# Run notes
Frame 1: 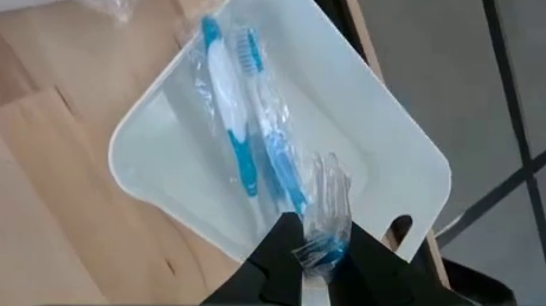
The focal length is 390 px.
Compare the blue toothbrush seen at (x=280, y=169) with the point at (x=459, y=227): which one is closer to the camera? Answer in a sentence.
Of the two, the blue toothbrush seen at (x=280, y=169) and the point at (x=459, y=227), the one nearest the camera is the blue toothbrush seen at (x=280, y=169).
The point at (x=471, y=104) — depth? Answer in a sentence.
Seen from the camera, the point at (x=471, y=104) lies at a depth of 161.0 centimetres.
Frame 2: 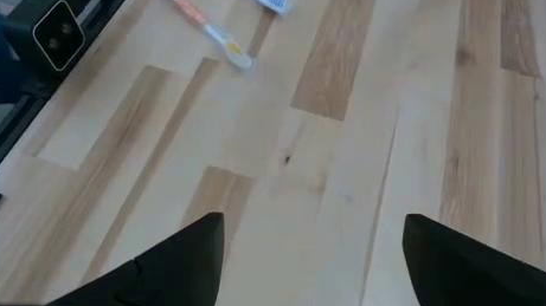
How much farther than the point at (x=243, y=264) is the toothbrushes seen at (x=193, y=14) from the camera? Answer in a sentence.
Behind the point at (x=243, y=264), at a greater camera distance, sits the toothbrushes seen at (x=193, y=14), by 11.4 centimetres.
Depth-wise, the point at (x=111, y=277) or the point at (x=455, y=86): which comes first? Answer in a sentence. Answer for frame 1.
Looking at the point at (x=111, y=277) and the point at (x=455, y=86), what sits nearer the lens is the point at (x=111, y=277).
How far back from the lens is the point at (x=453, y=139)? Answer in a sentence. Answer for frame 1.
The point at (x=453, y=139) sits 158.0 centimetres from the camera.
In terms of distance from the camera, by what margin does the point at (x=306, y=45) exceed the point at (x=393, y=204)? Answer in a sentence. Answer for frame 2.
Subtracting the depth of the point at (x=393, y=204) from that of the point at (x=306, y=45) gives 7.7 centimetres.
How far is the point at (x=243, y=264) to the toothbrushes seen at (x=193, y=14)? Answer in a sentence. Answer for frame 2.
The actual distance between the point at (x=243, y=264) and the toothbrushes seen at (x=193, y=14) is close to 24.3 centimetres.
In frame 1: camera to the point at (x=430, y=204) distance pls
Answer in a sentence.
The camera depth at the point at (x=430, y=204) is 26.4 centimetres.
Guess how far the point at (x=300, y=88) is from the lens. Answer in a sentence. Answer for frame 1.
Judging by eye, the point at (x=300, y=88) is 28.5 centimetres from the camera.
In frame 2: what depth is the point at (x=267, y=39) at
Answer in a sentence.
The depth of the point at (x=267, y=39) is 36.3 centimetres.
